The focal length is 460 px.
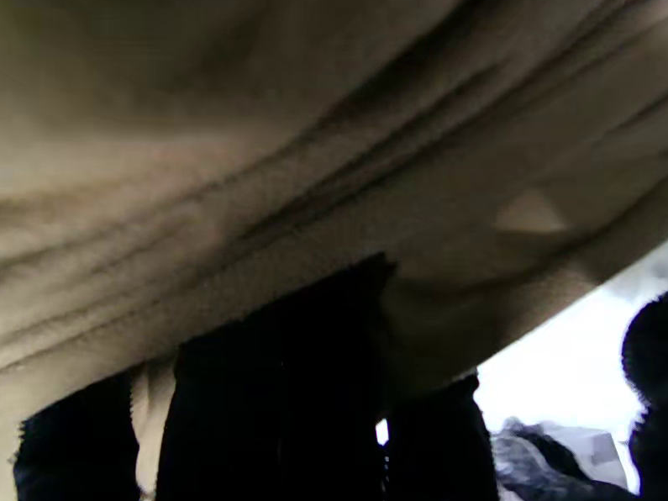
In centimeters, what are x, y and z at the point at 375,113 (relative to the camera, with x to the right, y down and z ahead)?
(0.7, -2.3, 7.7)

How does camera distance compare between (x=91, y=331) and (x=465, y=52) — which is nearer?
(x=465, y=52)

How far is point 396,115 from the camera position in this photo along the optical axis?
77 mm

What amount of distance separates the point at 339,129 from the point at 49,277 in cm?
6.0

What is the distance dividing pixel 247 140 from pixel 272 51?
1.5 cm

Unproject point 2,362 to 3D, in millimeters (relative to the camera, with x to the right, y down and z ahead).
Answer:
(-71, 24, 96)

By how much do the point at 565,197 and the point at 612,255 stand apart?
0.019 metres

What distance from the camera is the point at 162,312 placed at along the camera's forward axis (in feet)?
0.315

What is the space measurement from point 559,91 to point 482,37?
0.020 meters

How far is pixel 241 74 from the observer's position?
0.068 metres

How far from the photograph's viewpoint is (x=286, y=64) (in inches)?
2.73

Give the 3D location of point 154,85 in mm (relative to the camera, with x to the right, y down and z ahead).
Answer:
(-26, -24, 65)

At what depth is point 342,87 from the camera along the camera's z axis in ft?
0.241

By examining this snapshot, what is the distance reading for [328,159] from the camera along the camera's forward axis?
8.0 centimetres

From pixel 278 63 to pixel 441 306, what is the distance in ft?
0.204

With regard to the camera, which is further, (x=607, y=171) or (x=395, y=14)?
(x=607, y=171)

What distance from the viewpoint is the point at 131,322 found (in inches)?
3.80

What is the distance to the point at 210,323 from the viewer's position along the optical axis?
0.315ft

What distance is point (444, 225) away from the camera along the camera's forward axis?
9.2cm

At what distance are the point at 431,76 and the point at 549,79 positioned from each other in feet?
0.079
